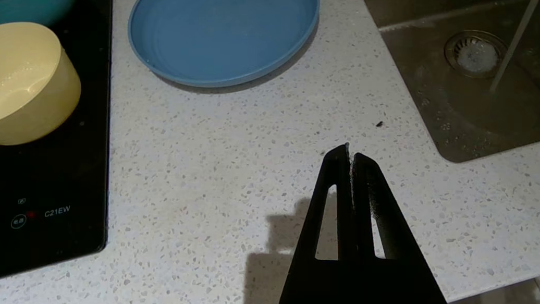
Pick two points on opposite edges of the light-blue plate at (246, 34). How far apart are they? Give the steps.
True size ≈ 18.7 cm
Edge pixels: (129, 34), (311, 34)
Size in pixels = 311 - 129 = 182 px
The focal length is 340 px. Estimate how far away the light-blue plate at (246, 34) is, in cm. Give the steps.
Depth = focal length * true size / size in pixels = 340 * 18.7 / 182 = 34.9 cm
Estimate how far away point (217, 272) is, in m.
0.266
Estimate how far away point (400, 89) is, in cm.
32.9
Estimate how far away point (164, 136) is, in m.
0.321
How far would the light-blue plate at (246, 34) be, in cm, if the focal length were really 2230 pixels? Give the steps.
Depth = focal length * true size / size in pixels = 2230 * 18.7 / 182 = 229.1 cm
